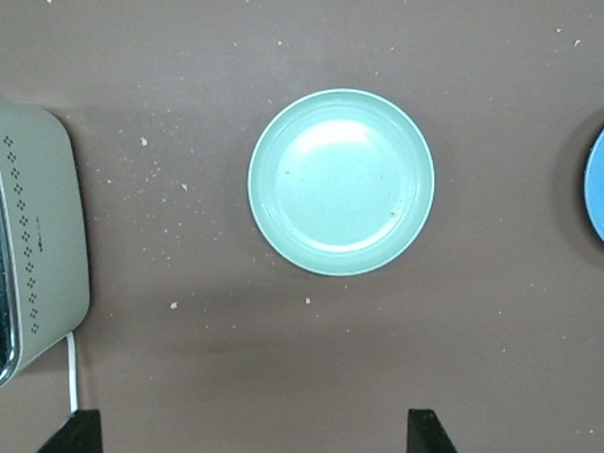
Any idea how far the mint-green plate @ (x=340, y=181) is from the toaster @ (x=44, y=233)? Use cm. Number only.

30.0

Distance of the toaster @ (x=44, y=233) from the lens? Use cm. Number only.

45.9

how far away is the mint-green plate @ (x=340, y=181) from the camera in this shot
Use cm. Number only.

57.0

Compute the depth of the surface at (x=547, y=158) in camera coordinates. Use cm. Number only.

58.4

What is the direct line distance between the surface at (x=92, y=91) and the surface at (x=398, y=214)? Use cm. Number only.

35.8

